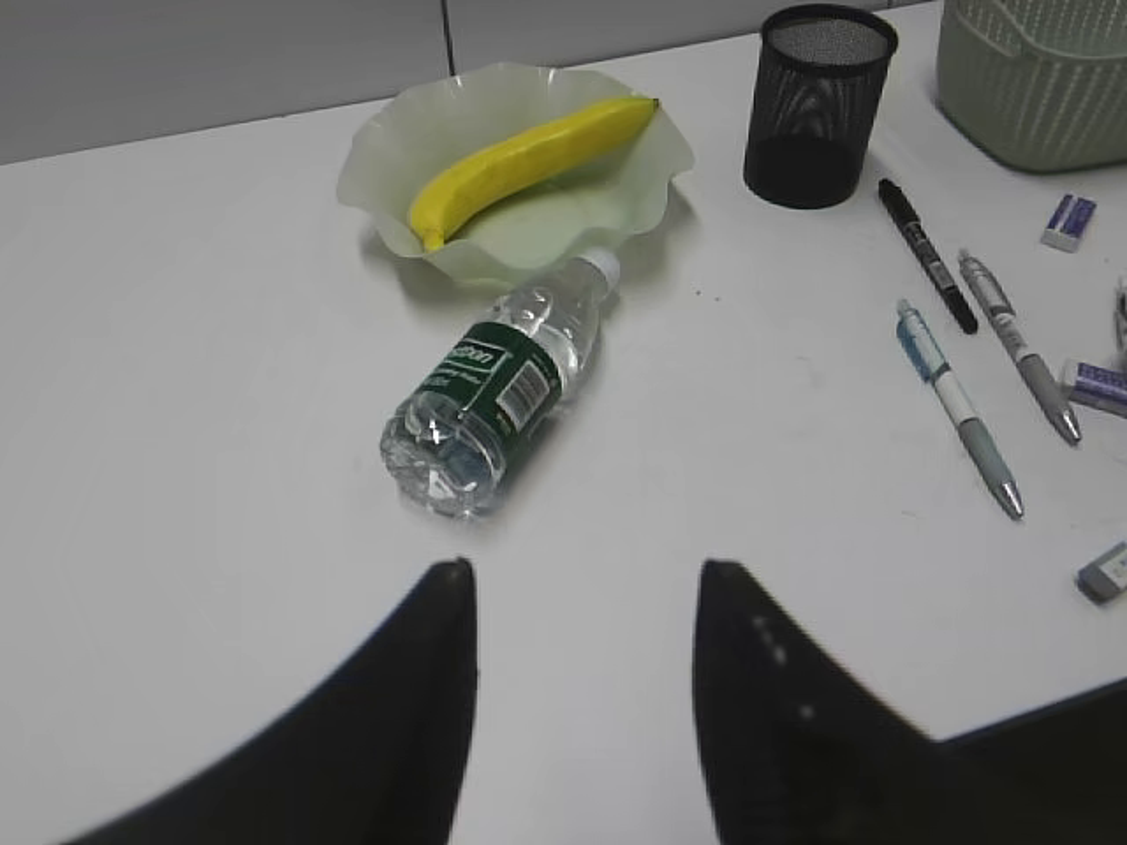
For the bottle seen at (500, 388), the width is 58 mm.
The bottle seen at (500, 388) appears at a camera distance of 392 mm.
